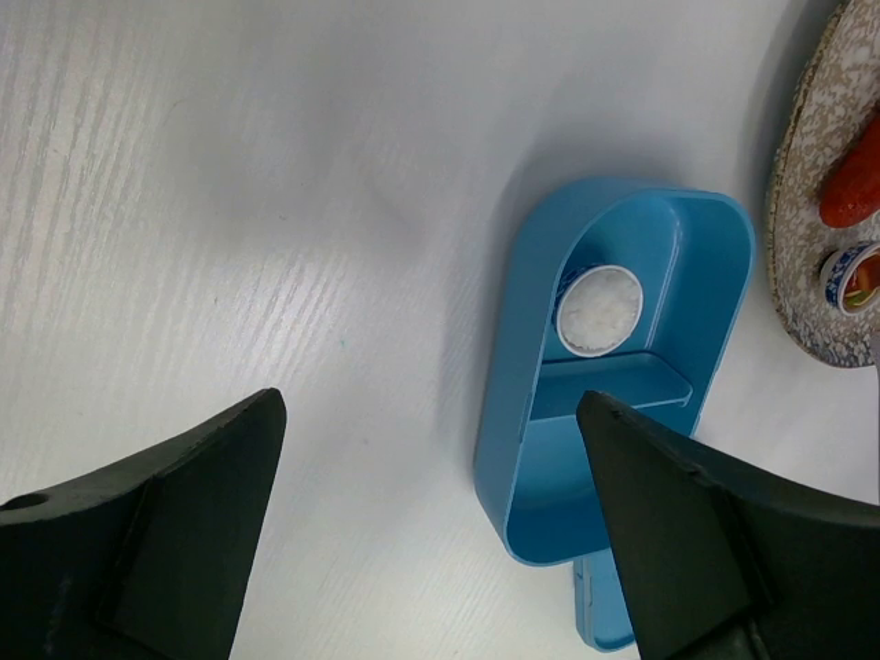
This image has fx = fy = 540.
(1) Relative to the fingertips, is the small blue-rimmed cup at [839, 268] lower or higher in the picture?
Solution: Higher.
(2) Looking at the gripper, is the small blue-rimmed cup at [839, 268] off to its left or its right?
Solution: Right.
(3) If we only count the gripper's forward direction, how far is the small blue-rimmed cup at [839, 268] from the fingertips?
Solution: 13.0 centimetres.
